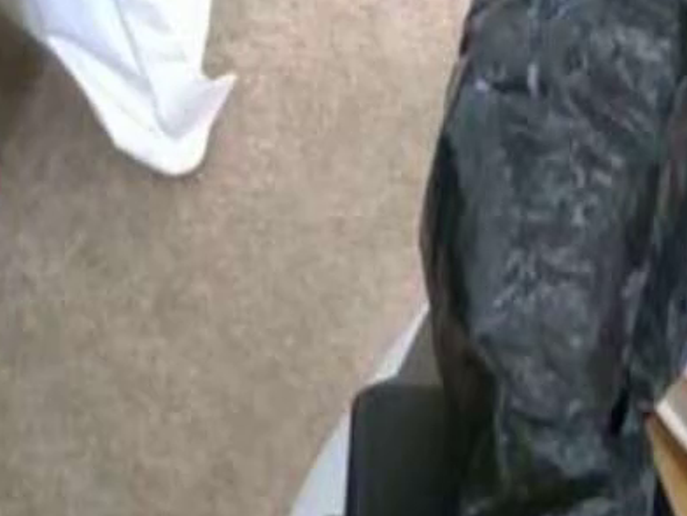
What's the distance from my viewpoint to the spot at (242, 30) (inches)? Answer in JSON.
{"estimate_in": 22.9}
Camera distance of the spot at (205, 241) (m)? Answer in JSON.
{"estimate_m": 0.502}
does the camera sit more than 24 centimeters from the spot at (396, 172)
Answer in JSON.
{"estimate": true}
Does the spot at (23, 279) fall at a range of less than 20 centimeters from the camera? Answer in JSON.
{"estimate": false}
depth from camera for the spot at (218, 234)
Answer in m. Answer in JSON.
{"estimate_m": 0.506}
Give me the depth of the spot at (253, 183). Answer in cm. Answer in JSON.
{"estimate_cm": 52.8}
